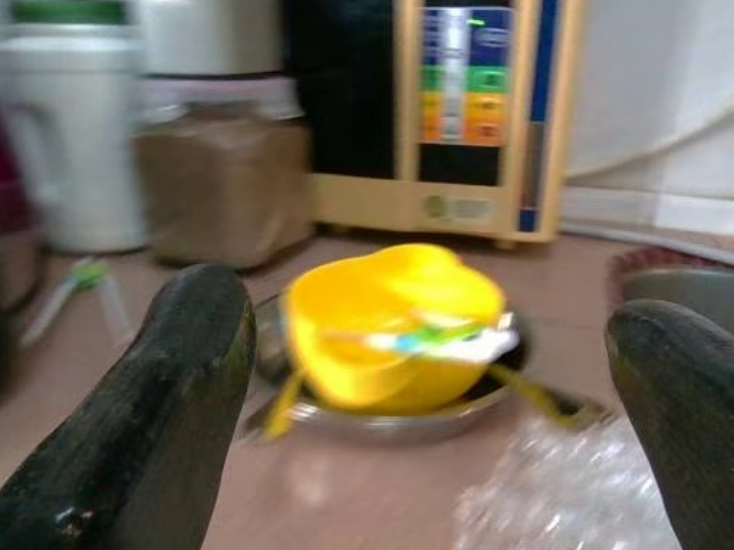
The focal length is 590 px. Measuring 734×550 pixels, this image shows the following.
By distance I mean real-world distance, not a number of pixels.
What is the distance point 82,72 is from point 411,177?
0.265m

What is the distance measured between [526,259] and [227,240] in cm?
25.1

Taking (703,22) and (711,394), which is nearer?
(711,394)

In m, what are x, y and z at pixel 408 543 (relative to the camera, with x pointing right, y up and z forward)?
(0.016, -0.102, 0.214)

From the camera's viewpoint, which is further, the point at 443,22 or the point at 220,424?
the point at 443,22

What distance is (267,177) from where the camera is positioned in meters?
0.445

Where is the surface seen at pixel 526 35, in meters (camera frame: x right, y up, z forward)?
(0.118, 0.178, 0.429)

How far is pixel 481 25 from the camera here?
17.12 inches

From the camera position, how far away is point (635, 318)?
96 mm

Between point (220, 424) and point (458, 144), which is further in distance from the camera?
point (458, 144)

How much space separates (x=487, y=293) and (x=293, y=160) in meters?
0.233

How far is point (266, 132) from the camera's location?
435 millimetres

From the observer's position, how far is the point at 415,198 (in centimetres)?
49.2

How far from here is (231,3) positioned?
42.9 centimetres

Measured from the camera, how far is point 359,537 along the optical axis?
0.716 feet

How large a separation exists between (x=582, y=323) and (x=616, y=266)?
134 millimetres

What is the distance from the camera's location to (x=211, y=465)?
0.265 ft

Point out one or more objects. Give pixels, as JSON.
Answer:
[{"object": "bowl", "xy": [394, 322]}]
